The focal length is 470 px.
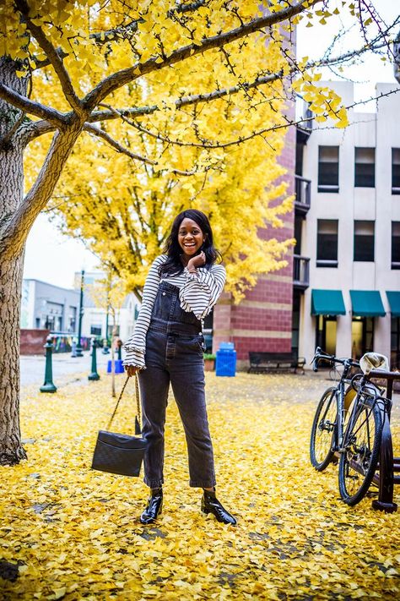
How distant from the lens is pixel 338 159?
70.7 ft

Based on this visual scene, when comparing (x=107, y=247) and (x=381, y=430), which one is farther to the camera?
(x=107, y=247)

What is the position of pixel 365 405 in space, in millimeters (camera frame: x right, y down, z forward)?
(1371, 865, 3920)

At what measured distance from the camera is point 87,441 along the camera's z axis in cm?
579

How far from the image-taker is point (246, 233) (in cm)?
1240

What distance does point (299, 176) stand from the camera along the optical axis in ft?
68.8

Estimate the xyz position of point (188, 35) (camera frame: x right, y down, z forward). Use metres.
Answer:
(-0.10, -2.26, 4.05)

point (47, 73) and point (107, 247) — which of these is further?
point (107, 247)

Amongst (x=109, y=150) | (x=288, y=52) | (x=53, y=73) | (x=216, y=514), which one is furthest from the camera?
(x=109, y=150)

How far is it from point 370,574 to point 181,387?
63.1 inches

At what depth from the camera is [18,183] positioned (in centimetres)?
465

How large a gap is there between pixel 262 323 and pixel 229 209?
9.00 metres

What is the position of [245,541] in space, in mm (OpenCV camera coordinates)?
(304, 1591, 3137)

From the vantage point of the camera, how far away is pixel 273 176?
11.9 meters

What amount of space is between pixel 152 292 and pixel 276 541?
192 centimetres

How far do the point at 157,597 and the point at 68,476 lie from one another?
2.24 metres

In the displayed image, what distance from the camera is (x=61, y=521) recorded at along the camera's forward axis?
3287mm

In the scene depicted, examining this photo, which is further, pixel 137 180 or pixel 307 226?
pixel 307 226

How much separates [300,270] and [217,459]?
16.6 m

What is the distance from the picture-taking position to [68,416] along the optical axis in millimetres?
7609

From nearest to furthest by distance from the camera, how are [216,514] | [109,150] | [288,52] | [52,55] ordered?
1. [52,55]
2. [216,514]
3. [288,52]
4. [109,150]

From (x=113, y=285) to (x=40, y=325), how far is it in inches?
1686

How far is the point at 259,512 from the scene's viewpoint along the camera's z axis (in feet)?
12.2
